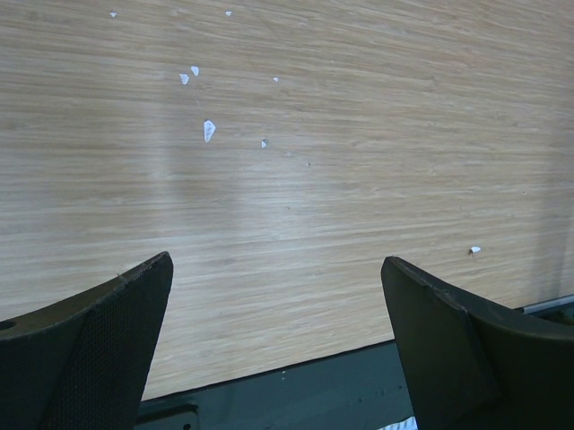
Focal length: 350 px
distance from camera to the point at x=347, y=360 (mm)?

372

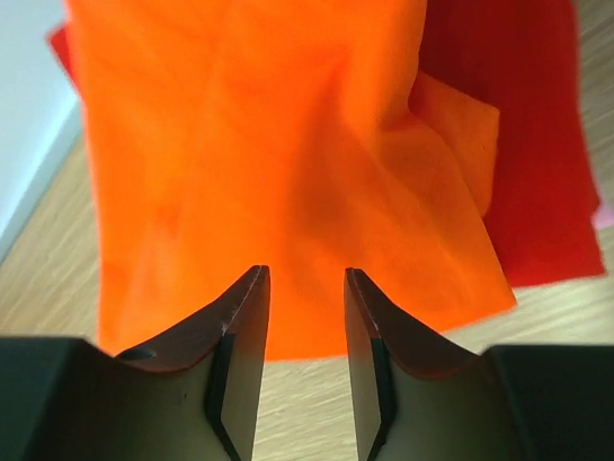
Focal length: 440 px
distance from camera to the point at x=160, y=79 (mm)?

205

